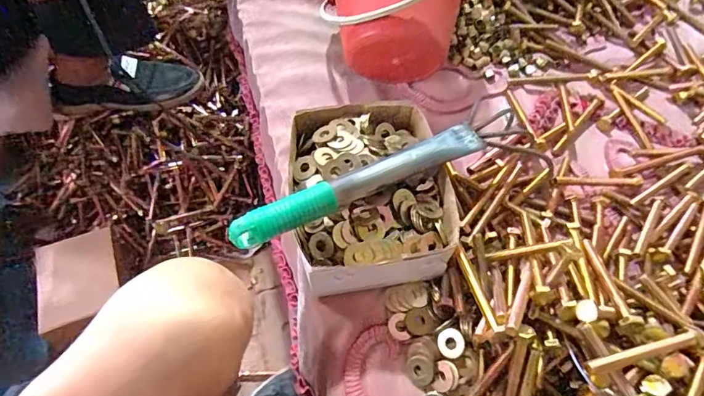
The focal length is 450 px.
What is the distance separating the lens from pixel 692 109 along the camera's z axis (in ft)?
1.913

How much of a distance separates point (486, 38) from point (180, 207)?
25.84 inches

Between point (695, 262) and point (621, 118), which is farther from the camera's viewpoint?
point (621, 118)

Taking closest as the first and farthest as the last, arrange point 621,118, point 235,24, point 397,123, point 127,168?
point 397,123
point 621,118
point 235,24
point 127,168

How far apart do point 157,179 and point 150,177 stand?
0.51 inches

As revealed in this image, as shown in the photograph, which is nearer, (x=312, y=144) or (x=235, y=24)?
(x=312, y=144)

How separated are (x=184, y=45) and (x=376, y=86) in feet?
1.850

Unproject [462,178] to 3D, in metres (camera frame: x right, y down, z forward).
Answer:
(0.117, -0.020, 0.478)

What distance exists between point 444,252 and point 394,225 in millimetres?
53

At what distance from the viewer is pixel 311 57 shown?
57.9 cm

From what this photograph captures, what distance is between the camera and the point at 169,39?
0.928m

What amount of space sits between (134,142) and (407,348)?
71.7 cm

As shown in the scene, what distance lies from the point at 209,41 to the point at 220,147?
242 millimetres

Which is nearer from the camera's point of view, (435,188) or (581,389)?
(581,389)

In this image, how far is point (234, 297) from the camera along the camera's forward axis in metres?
0.373

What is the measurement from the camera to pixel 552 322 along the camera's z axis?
1.203ft

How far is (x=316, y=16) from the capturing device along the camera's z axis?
60.4 cm

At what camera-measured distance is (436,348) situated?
0.406 m

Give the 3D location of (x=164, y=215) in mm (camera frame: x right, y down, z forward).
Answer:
(-383, 36, 925)

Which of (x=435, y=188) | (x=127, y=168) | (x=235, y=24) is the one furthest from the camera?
(x=127, y=168)

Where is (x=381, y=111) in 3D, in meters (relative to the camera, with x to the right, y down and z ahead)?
(0.031, -0.089, 0.468)

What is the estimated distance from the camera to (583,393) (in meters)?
0.364

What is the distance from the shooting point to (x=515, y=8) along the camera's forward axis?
61.2 centimetres
